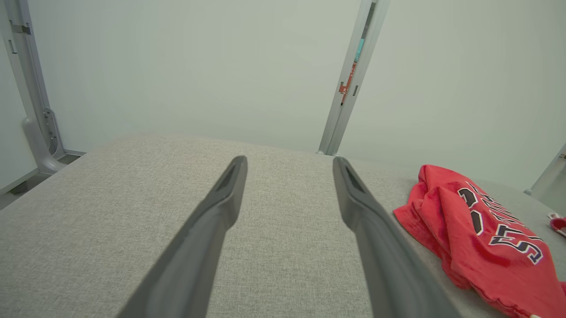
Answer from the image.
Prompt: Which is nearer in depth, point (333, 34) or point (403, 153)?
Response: point (333, 34)

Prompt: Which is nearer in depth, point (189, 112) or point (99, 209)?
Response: point (99, 209)

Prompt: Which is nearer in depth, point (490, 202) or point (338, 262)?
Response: point (338, 262)

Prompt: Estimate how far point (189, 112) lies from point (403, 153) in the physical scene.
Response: 808 mm

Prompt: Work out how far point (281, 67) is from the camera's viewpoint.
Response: 686 mm

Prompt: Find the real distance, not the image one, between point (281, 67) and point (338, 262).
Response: 597 mm

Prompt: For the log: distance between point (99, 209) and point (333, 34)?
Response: 690 mm

